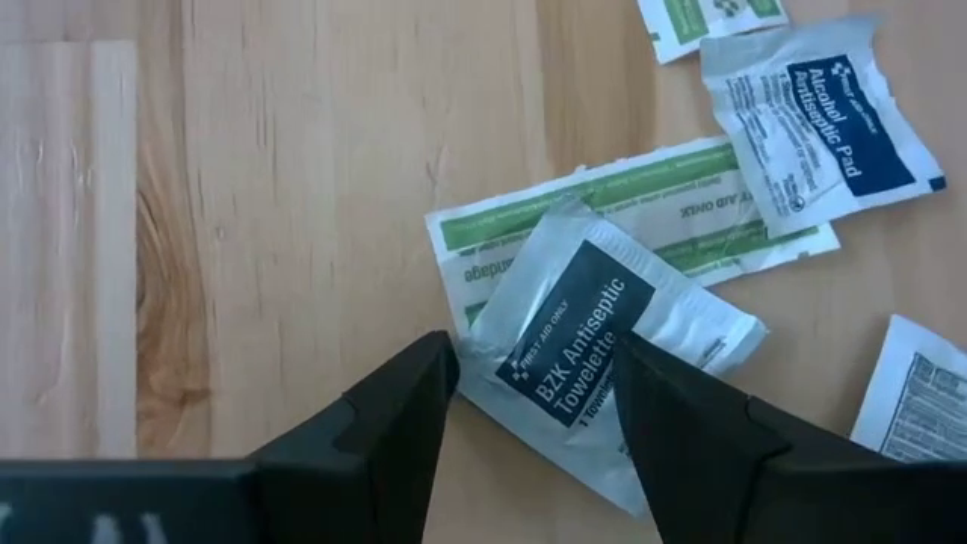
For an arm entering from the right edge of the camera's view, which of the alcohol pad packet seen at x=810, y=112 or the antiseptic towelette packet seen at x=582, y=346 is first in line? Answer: The alcohol pad packet
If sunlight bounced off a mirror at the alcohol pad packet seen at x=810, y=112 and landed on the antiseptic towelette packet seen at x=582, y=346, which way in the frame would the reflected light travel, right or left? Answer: Left
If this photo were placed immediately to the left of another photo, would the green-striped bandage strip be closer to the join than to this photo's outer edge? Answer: Yes
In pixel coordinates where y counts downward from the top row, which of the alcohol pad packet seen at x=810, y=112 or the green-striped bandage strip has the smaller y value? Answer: The alcohol pad packet
